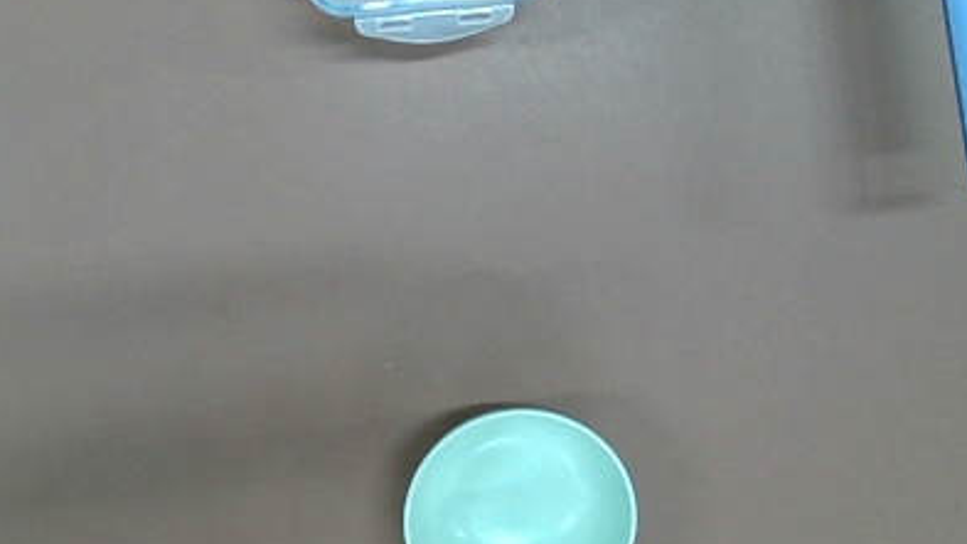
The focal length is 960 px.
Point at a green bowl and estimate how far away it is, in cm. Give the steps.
Pixel: (517, 520)
Edges: (404, 520), (636, 520)
Size in the image = 636 - 404 = 232 px
Actual size ≈ 13.7 cm
Depth = focal length * actual size / size in the image = 960 * 13.7 / 232 = 56.7 cm
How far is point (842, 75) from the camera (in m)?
0.561
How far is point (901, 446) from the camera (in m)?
0.596
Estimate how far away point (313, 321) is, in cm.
58.1
